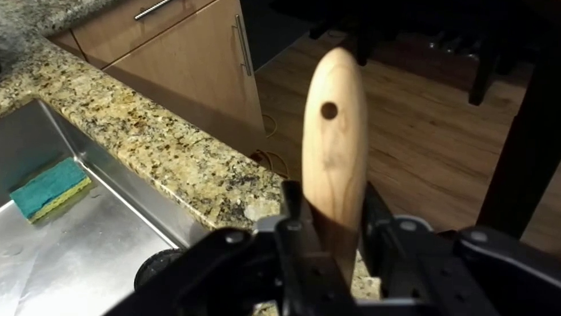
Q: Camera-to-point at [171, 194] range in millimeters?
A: 443 millimeters
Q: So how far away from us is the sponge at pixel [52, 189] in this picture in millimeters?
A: 658 millimeters
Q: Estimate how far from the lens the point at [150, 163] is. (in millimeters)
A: 478 millimeters
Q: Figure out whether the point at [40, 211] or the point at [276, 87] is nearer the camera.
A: The point at [40, 211]
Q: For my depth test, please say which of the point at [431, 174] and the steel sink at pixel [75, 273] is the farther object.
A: The point at [431, 174]
